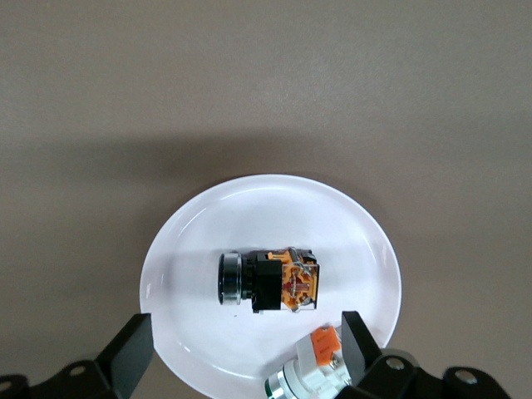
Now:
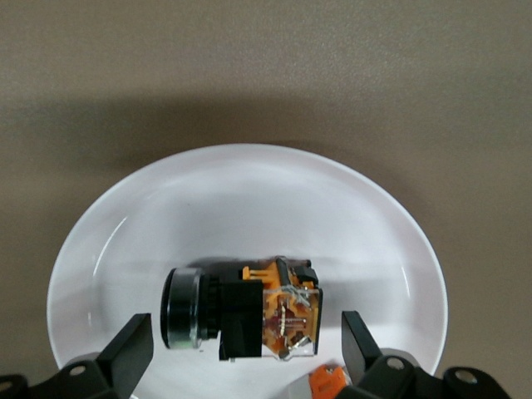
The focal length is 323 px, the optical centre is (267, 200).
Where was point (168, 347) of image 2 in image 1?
[221, 303]
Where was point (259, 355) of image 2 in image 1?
[279, 308]
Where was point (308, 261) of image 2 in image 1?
[310, 250]
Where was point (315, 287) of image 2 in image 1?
[314, 263]
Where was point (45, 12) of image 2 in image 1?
[151, 95]
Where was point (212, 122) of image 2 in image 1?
[249, 160]
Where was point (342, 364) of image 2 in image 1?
[333, 324]
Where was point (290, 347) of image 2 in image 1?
[299, 304]
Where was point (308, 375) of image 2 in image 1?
[310, 333]
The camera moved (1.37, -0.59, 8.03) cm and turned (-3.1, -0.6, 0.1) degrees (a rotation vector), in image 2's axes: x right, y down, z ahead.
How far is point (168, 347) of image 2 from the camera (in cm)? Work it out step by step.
Same point in image 1: (221, 303)
Lens distortion: small
Without the rotation = (221, 303) rotated by (3.1, 0.6, -0.1) degrees = (225, 284)
Parallax in y = 284 - 347 = -63 px
Pixels from centre = 284 - 200 = 84 px
Depth = (focal length × move down - pixels from centre × move ahead) / parallax = (323 × (-0.59) - 84 × 8.03) / (-63) = (-190.57 - 674.52) / (-63) = -865.09 / (-63) = 13.7 cm
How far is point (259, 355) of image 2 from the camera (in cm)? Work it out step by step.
Same point in image 1: (279, 308)
Lens distortion: small
Without the rotation = (279, 308) rotated by (3.1, 0.6, -0.1) degrees = (282, 289)
Parallax in y = 289 - 355 = -66 px
Pixels from centre = 289 - 200 = 89 px
Depth = (focal length × move down - pixels from centre × move ahead) / parallax = (323 × (-0.59) - 89 × 8.03) / (-66) = (-190.57 - 714.67) / (-66) = -905.24 / (-66) = 13.7 cm
